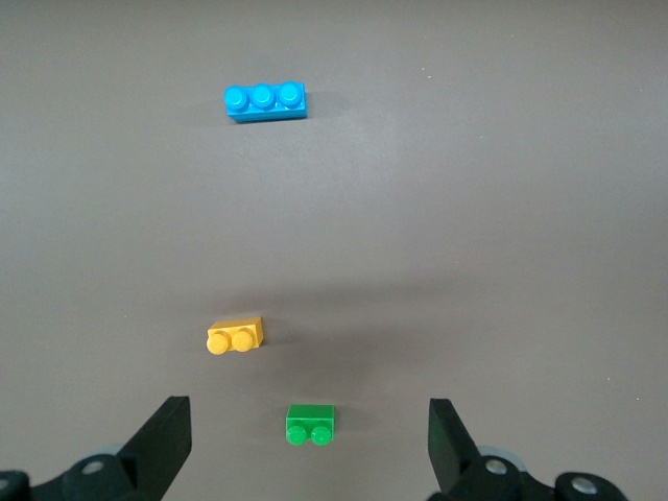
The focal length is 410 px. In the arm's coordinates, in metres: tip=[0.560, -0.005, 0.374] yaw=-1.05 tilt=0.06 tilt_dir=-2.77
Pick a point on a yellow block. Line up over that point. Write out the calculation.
Yellow block: pixel (240, 334)
Where the gripper would land: (332, 261)
Offset right in the image ≈ -0.114 m
Offset up in the image ≈ -0.082 m
Image right, in the arm's axes = (cos(yaw), sin(yaw)) = (cos(-1.05), sin(-1.05)) = (0.498, -0.867)
Image up, in the arm's axes = (-sin(yaw), cos(yaw)) = (0.867, 0.498)
Move = offset right × image right + offset up × image up = -0.114 × (0.498, -0.867) + (-0.082) × (0.867, 0.498) = (-0.128, 0.058) m
Target = tip + move = (0.560, -0.005) + (-0.128, 0.058) = (0.432, 0.053) m
Distance to move = √((-0.128)² + 0.058²) = 0.141 m
Lined up before the move (within 0.02 m)? 0.141 ≥ 0.02, so no
